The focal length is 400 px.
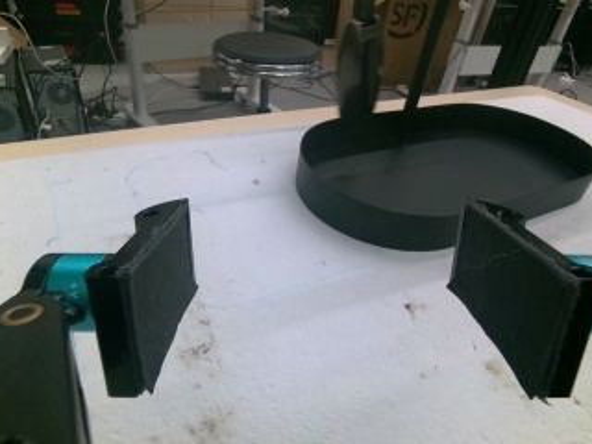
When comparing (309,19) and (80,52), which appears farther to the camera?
(309,19)

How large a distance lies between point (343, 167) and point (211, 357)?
0.703ft

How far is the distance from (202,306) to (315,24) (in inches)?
108.81

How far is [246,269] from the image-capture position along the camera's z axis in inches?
9.56

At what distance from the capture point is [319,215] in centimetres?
28.9

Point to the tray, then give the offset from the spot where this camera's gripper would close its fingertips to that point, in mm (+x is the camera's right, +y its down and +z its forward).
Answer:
(452, 174), offset (135, -50, 254)

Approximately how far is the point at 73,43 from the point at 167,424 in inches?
101.86

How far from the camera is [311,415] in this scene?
0.17 m

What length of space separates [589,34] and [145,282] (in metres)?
4.32

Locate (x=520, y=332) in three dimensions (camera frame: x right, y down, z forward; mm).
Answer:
(47, 23, 84)

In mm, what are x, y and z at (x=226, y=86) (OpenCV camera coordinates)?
(-371, -725, 2134)

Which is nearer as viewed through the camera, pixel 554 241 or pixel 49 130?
pixel 554 241

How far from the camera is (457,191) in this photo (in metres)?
0.34

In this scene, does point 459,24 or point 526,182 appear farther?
point 459,24

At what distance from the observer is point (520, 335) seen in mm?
84

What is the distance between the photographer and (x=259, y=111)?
1.27 meters

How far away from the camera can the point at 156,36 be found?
158.6 cm

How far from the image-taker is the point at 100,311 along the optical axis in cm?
7.1
